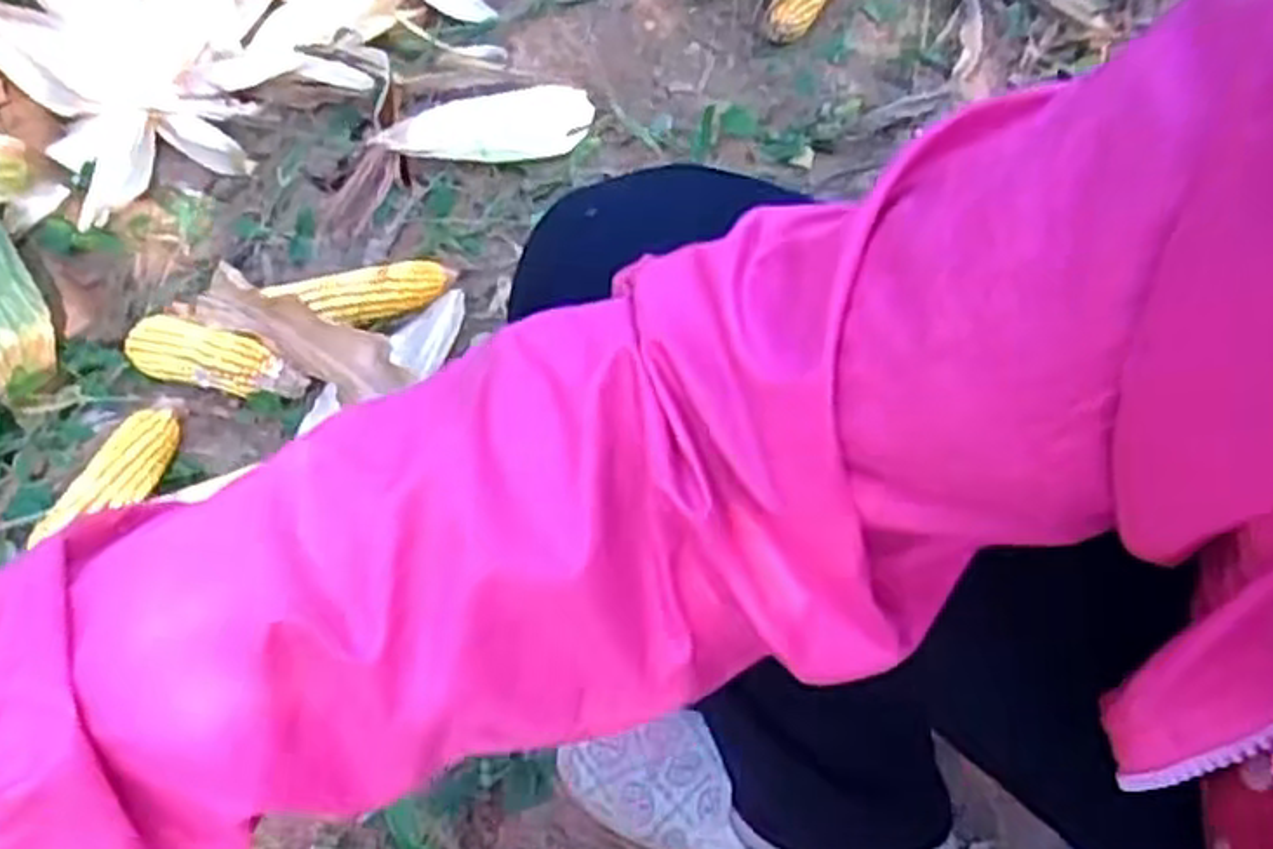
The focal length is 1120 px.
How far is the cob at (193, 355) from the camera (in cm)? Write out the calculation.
Opposite edges: (130, 328), (277, 372)
Real span ~ 13.0 cm
Span in pixels = sqrt((277 - 130)**2 + (372 - 328)**2) = 153 px
Depth = focal length * real span / span in pixels = 1120 * 13.0 / 153 = 95.2 cm
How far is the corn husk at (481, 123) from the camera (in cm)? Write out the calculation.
Opposite edges: (369, 144), (595, 106)
Real span ~ 21.9 cm
Span in pixels = sqrt((595 - 369)**2 + (144 - 106)**2) = 229 px
Depth = focal length * real span / span in pixels = 1120 * 21.9 / 229 = 107.1 cm
